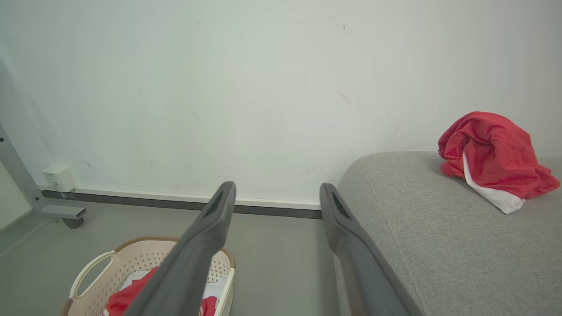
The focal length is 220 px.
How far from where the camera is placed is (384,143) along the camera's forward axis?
2.006 feet

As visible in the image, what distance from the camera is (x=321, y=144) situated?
2.086 ft

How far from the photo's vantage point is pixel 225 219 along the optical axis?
90 mm

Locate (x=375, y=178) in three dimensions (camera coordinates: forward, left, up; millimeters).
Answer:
(405, -181, -8)

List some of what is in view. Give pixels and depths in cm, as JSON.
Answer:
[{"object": "grey seat", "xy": [439, 237], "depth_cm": 26.0}]

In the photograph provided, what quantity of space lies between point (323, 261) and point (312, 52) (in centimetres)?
56.7

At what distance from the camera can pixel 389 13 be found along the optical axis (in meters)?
0.46

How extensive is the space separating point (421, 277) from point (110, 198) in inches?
40.47

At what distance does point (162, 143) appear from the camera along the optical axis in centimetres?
69.4

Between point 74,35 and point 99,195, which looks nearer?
point 74,35

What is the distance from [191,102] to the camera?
2.014ft

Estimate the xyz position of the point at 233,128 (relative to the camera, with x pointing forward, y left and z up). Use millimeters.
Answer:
(640, 141, 137)

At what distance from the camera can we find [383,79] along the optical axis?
1.736 ft

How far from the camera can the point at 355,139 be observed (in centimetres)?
61.6

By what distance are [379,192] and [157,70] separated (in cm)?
63.5

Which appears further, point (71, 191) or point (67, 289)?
point (71, 191)

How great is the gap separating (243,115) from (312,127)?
7.98 inches

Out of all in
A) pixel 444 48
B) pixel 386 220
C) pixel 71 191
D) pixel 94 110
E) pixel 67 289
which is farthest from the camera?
pixel 71 191
